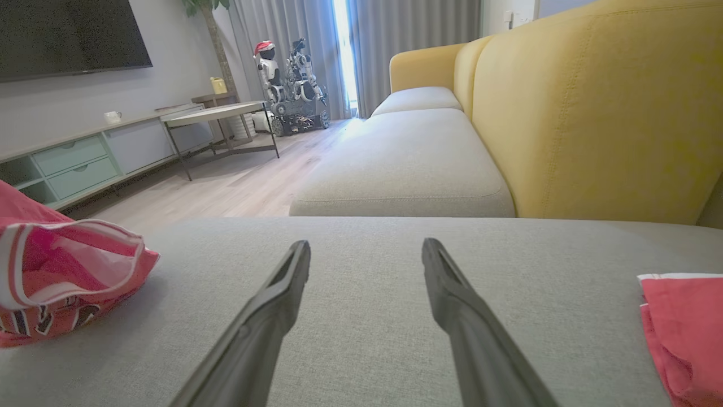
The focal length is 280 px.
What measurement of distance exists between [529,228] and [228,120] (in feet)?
11.057

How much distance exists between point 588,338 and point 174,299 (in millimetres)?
465

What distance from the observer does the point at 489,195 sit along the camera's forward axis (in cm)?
62.3

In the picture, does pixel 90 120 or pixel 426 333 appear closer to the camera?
pixel 426 333

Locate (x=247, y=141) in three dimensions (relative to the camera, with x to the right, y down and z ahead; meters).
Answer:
(-1.319, -0.989, 3.209)

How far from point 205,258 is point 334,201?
328 mm

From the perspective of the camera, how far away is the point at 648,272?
298mm

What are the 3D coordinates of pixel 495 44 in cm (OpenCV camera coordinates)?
(51.1, -69.1, 103.5)

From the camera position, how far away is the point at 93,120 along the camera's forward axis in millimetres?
2038

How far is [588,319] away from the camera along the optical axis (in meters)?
0.254

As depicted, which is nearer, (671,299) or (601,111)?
(671,299)

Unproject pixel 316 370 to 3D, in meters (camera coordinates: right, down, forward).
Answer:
(-0.041, 0.131, 0.251)

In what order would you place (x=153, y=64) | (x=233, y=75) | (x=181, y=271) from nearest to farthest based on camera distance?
(x=181, y=271), (x=153, y=64), (x=233, y=75)

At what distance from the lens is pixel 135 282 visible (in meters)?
0.390

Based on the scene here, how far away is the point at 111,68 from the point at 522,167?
2975 millimetres

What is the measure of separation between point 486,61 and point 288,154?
184.0 centimetres

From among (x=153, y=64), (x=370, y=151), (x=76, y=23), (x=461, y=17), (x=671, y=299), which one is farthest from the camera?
(x=461, y=17)

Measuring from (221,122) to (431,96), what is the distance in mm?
2163

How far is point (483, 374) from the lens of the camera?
62mm

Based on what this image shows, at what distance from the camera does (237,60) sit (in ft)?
11.419

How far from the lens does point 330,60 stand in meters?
3.467

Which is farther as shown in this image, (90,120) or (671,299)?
(90,120)

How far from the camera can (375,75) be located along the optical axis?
3468mm
